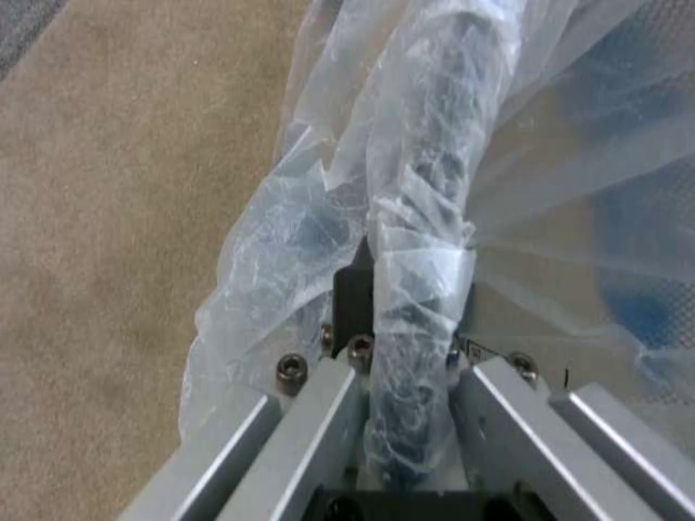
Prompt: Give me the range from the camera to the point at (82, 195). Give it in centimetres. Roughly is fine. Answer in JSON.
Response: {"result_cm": 44}

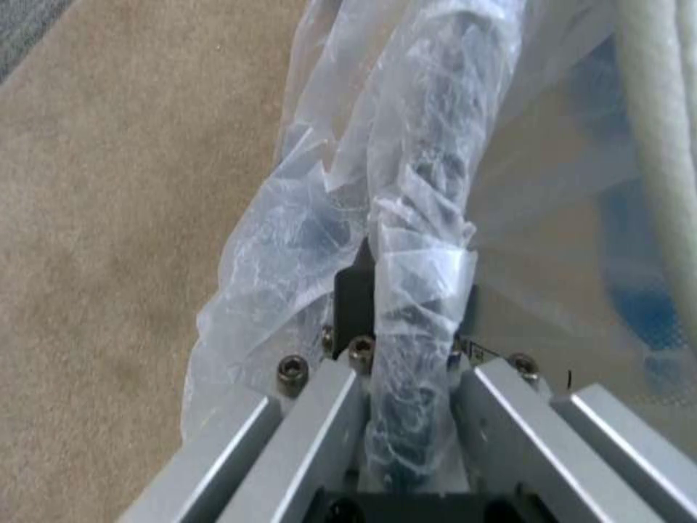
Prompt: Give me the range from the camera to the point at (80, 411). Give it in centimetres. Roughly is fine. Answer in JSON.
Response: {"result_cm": 38}

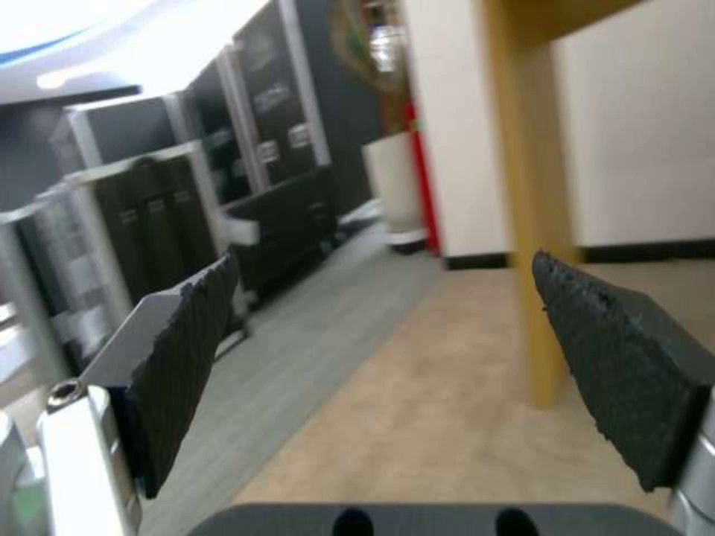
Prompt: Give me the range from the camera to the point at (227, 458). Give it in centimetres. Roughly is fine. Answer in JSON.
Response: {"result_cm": 101}

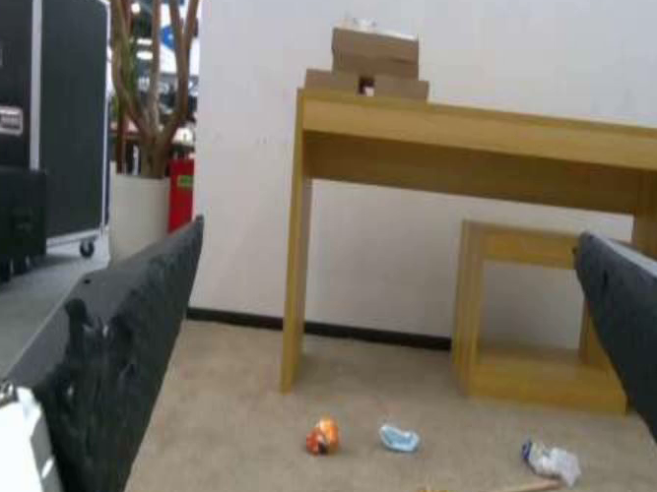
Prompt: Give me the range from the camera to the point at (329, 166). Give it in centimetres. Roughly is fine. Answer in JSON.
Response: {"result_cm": 182}

